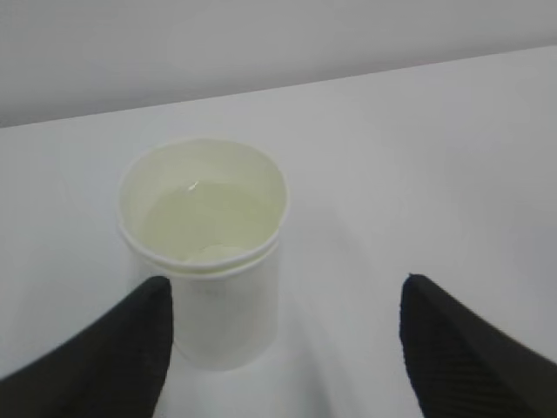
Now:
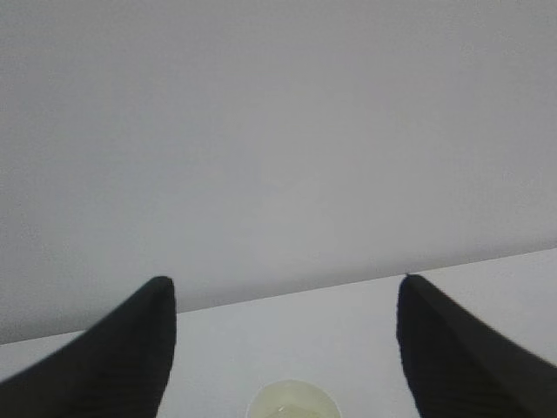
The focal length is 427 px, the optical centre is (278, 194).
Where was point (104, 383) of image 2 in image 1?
on the gripper
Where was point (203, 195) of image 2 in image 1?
out of view
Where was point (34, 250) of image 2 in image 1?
out of view
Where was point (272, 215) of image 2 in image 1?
out of view
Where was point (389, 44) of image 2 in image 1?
out of view
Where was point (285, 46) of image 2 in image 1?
out of view
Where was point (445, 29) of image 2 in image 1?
out of view
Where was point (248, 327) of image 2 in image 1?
[166, 129]
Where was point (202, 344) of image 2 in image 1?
[99, 148]
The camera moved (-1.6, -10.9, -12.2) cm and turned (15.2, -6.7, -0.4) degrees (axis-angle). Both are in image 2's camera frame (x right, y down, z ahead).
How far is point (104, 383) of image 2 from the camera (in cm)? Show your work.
Match in image 1: it moves with the camera, so can't triangulate
Depth by eye ~ 7.7 cm
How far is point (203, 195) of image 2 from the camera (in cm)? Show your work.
Match in image 1: out of view, so can't triangulate
Depth by eye ~ 46.5 cm
